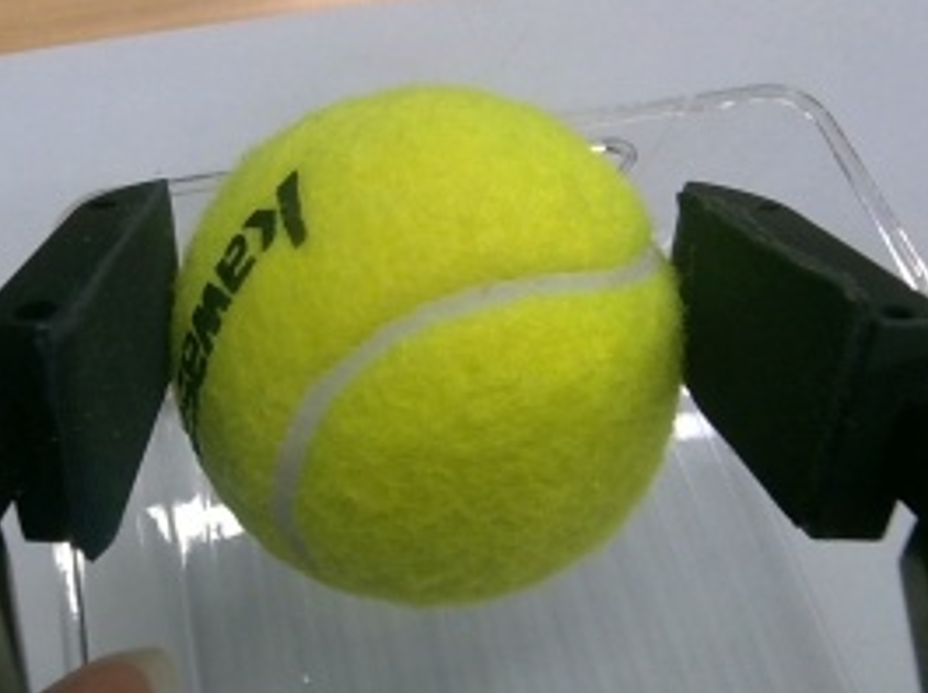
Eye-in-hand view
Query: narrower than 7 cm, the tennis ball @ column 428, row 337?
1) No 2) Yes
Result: 2
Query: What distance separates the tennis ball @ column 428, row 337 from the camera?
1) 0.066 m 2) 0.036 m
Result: 1
